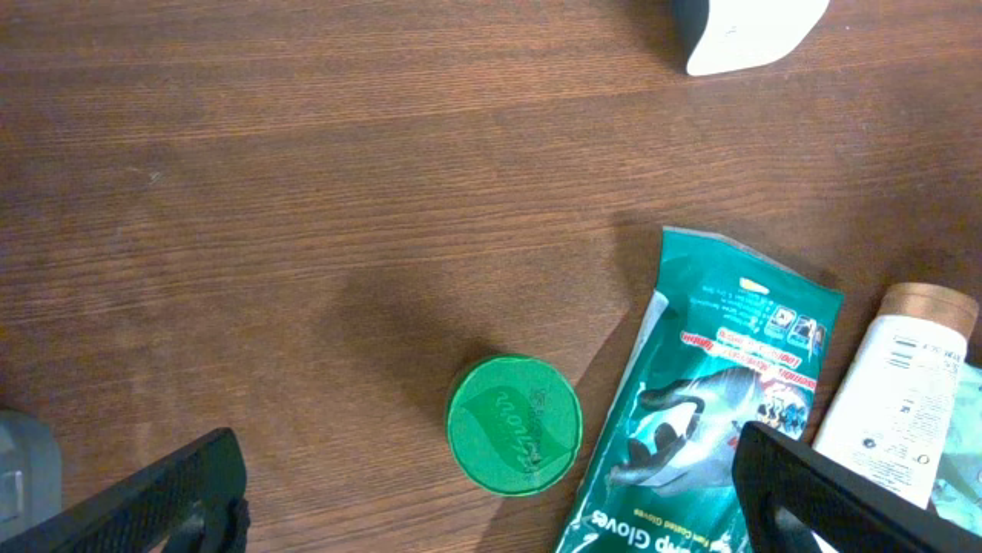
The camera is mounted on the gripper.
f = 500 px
Prompt: The green-lidded jar located at (513, 404): left or right of the hand?
Response: right

Prompt: How much more must the gripper move forward for its fingers to be level with the green-lidded jar located at (513, 404), in millimeters?
Response: 121

